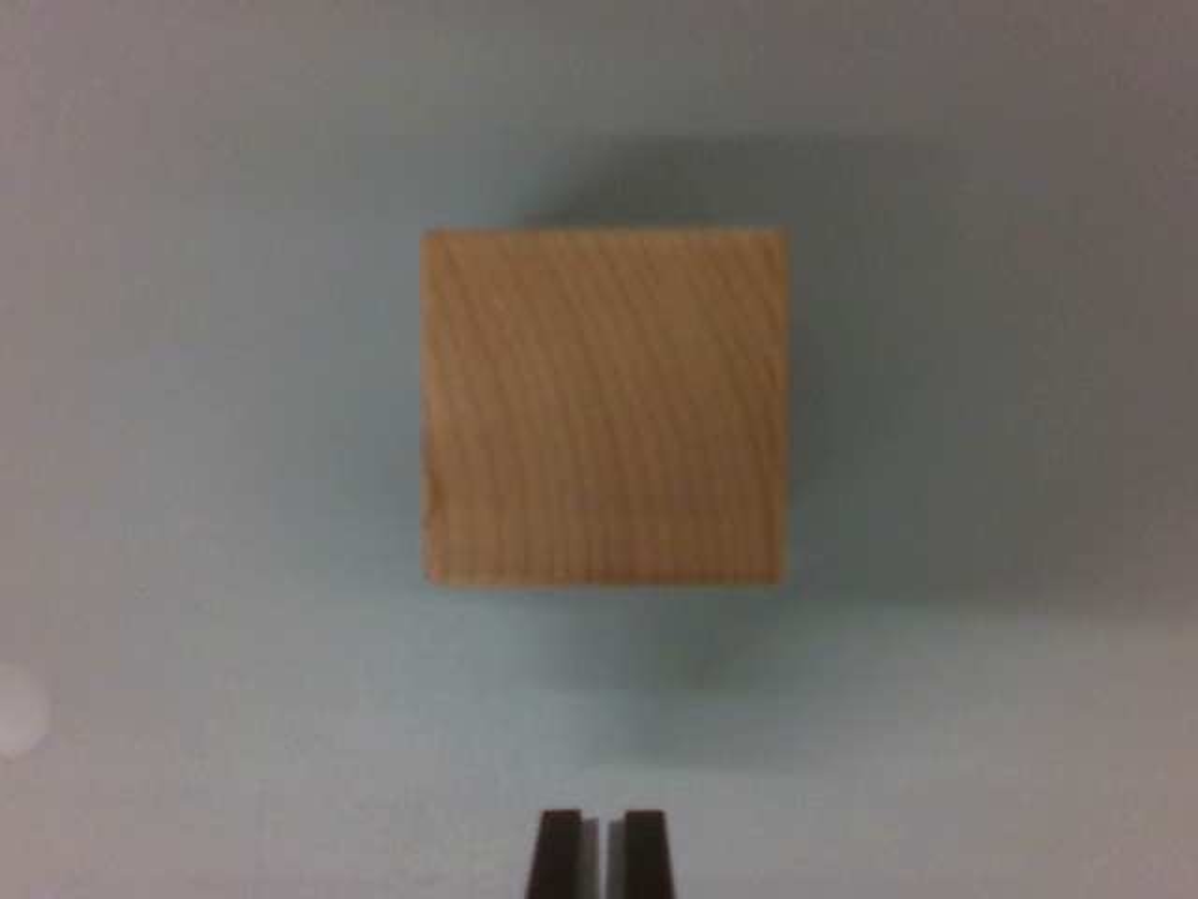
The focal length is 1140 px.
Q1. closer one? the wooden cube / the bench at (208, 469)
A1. wooden cube

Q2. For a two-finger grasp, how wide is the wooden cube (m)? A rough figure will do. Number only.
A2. 0.04

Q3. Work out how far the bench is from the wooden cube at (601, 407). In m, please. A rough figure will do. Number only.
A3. 0.08

